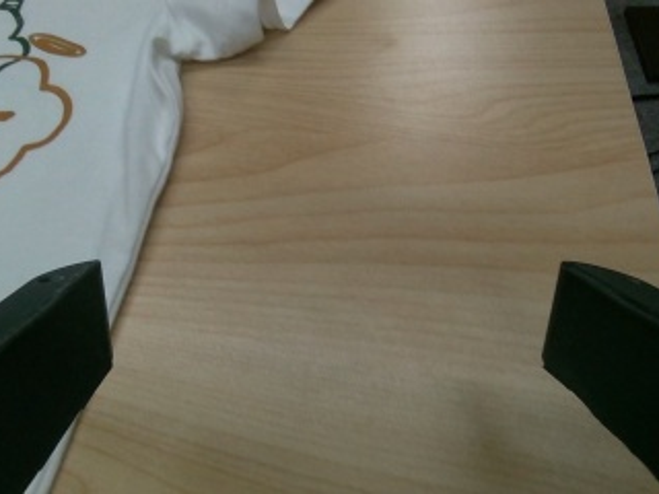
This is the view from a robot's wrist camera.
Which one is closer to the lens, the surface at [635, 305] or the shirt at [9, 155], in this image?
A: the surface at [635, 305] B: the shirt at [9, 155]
A
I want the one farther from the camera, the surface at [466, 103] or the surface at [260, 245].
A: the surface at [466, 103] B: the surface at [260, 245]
A
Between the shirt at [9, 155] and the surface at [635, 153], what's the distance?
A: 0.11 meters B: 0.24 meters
B
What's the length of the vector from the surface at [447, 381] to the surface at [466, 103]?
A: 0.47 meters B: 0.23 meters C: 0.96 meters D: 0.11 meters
D
